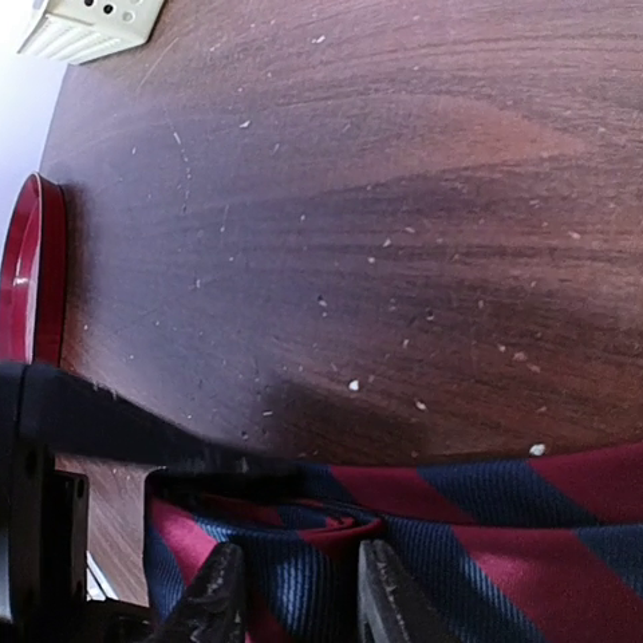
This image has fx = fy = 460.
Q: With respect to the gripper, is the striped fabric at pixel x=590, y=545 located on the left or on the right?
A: Right.
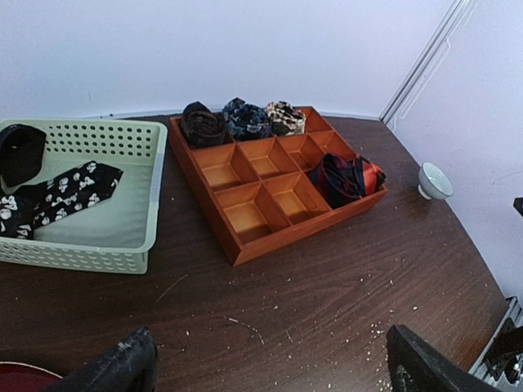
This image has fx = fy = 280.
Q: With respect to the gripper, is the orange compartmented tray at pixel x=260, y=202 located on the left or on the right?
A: Left.
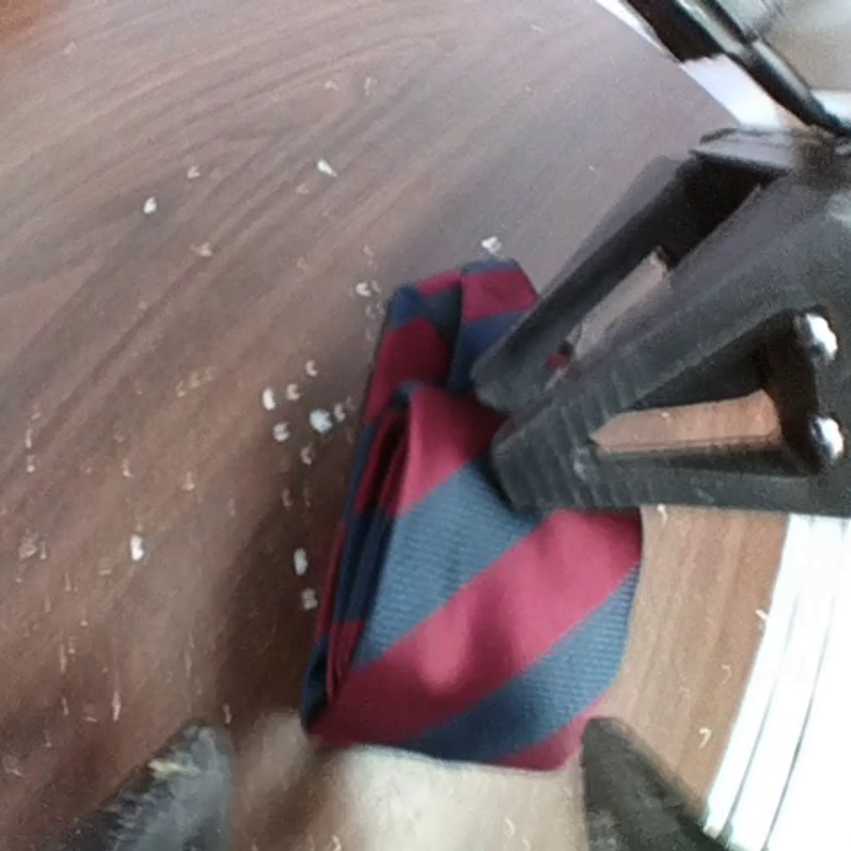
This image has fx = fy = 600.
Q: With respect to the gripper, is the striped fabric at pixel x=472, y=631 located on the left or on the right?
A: Right.
